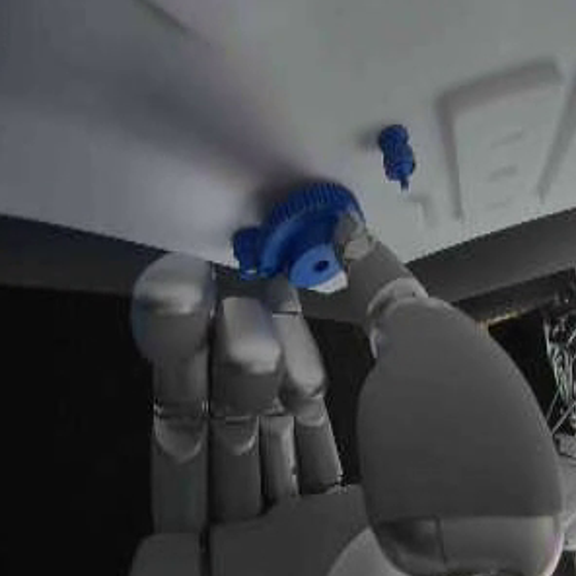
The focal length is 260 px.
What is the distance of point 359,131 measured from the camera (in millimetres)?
100

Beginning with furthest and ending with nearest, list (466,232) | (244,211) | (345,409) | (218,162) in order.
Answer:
(345,409)
(466,232)
(244,211)
(218,162)

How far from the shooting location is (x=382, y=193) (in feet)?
0.464

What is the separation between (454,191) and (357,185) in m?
0.064

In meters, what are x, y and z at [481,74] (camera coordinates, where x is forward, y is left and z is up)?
(0.068, -0.065, 0.066)

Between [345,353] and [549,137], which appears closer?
[549,137]

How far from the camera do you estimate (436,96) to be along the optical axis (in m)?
0.081

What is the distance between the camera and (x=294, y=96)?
0.275 ft

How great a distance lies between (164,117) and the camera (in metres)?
0.081

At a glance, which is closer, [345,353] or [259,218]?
[259,218]

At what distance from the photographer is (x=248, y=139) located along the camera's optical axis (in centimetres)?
9.8

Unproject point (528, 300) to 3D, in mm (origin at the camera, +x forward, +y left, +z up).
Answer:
(945, -1185, -5)

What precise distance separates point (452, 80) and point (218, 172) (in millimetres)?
97

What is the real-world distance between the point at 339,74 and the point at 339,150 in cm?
3.5

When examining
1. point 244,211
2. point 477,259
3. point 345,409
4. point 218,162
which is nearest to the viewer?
point 218,162

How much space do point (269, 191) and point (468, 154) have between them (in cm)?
9.7

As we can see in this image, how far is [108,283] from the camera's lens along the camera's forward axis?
0.188 m

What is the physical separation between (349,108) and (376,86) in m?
0.012

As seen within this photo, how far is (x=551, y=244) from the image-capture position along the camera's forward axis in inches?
9.33

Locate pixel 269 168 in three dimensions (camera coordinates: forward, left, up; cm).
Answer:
(11.5, 0.9, 4.3)

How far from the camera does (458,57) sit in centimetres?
6.5

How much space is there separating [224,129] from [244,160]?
18mm

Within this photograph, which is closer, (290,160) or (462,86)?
(462,86)
